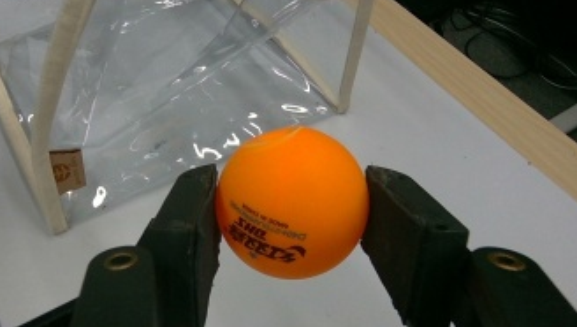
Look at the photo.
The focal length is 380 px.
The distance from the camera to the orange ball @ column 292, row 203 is 2.9 inches.
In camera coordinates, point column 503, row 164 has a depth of 13.4 inches.
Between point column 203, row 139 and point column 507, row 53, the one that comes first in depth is point column 203, row 139.
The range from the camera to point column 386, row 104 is 14.1 inches.
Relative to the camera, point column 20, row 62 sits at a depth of 12.2 inches.
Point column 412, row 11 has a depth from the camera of 60.0 inches.
